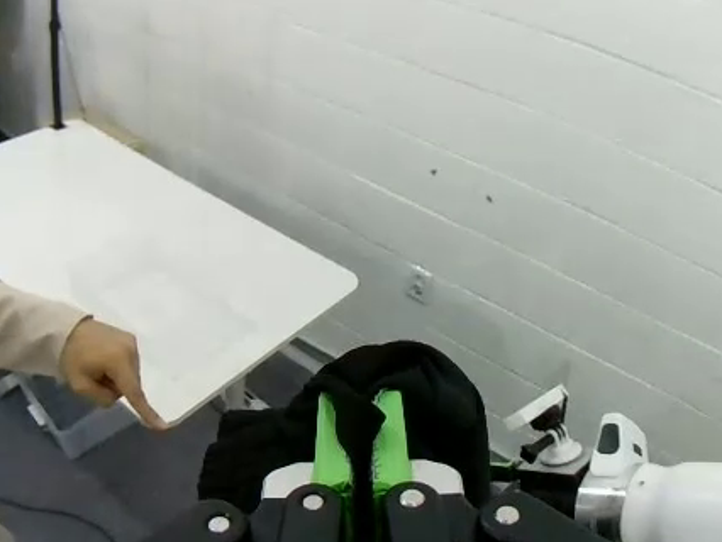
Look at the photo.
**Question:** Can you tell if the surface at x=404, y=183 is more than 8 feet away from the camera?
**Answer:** No

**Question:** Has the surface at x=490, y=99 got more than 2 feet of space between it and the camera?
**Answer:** Yes

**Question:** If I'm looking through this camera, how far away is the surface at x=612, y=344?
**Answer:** 5.2 feet

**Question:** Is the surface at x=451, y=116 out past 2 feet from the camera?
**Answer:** Yes

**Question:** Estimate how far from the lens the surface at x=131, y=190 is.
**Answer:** 5.0 feet

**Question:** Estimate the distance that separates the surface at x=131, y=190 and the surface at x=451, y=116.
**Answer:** 2.8 feet

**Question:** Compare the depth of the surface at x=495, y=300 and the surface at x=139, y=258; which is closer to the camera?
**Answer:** The surface at x=139, y=258

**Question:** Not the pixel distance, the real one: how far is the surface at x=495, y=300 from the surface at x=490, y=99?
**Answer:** 1.9 feet

